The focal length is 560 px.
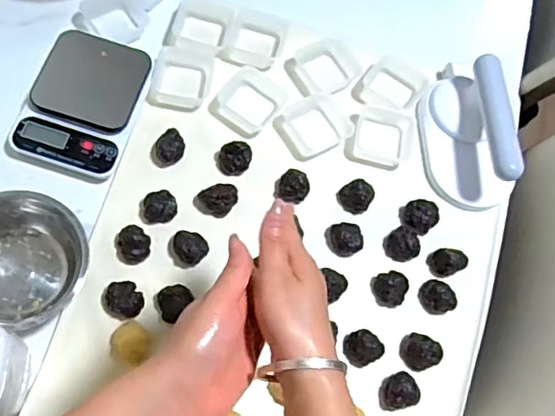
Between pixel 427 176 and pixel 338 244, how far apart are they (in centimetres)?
15.5

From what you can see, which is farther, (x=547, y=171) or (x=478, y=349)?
(x=547, y=171)

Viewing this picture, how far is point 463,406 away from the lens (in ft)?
2.11

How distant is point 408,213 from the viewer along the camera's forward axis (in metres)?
0.70

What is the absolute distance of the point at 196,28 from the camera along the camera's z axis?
2.507ft

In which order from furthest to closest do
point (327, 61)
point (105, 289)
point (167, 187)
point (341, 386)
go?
point (327, 61)
point (167, 187)
point (105, 289)
point (341, 386)

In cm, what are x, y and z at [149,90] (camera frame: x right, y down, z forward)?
(-16.4, -14.7, 70.5)

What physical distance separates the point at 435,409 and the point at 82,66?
1.883 feet

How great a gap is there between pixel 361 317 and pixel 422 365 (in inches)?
3.30

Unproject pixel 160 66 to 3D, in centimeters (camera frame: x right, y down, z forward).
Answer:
(-15.3, -18.1, 72.6)

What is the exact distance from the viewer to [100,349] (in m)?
0.57

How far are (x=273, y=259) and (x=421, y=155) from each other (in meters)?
0.41

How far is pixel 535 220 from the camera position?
2.530 ft

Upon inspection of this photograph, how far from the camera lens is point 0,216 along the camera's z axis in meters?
0.58

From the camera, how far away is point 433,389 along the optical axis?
628 millimetres

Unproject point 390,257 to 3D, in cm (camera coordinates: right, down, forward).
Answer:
(13.3, 6.2, 68.8)

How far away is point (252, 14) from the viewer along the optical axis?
0.78 meters

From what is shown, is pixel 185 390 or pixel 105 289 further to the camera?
pixel 105 289

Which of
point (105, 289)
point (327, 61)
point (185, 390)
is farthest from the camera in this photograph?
point (327, 61)

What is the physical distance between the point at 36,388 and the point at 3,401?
99 millimetres

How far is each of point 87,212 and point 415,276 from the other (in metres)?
0.40

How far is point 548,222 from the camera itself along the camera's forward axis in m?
0.76
